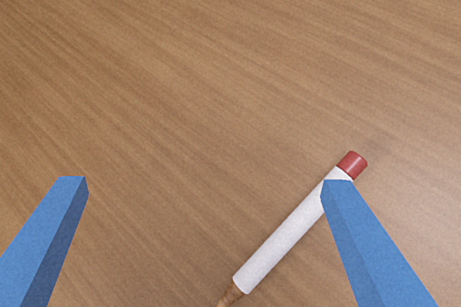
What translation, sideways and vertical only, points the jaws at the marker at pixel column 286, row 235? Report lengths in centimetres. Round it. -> 5 to the right, 9 down
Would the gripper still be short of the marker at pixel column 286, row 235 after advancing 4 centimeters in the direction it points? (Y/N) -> Y.
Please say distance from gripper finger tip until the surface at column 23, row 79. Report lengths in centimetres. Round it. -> 30
